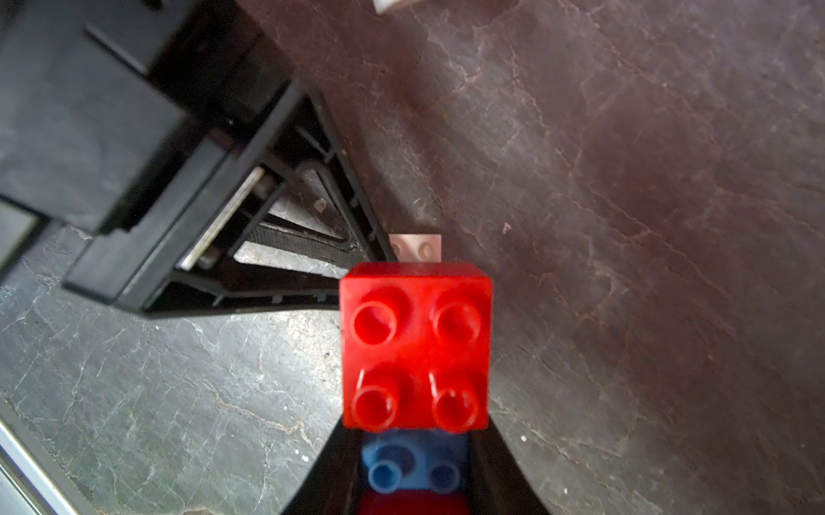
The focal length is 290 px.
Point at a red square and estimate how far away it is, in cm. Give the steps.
Position in the image: (417, 310)
Endpoints: (343, 347), (489, 348)
Span in pixels = √((489 - 343)² + (348 - 347)²) = 146 px
True span ≈ 3.1 cm
Distance = focal length × true span / span in pixels = 290 × 3.1 / 146 = 6.2 cm
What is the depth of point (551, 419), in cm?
16.7
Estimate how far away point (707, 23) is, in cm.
15.5
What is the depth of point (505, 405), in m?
0.166
